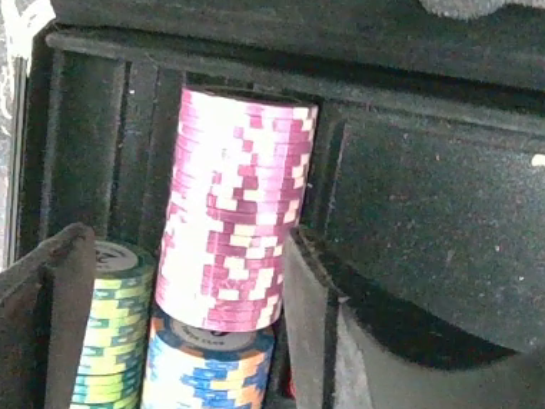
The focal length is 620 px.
Range to the surface at [434, 7], in millimeters? Number only.
Answer:
148
I'd like the distance from the camera to the surface at [338, 179]. In millimeters, please. Number only.
Answer:
201
What's the distance to the surface at [396, 75] from the camera position, in millimeters? Number only.
Answer:
165
